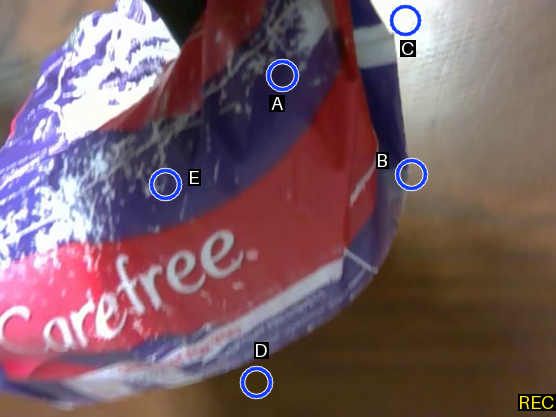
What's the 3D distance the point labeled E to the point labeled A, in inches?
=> About 1.1 in.
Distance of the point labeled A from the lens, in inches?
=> About 2.5 in.
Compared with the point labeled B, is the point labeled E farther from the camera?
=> No.
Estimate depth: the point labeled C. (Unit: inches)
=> About 7.3 in.
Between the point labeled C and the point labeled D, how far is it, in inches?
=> About 7.7 in.
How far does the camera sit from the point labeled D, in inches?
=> About 7.7 in.
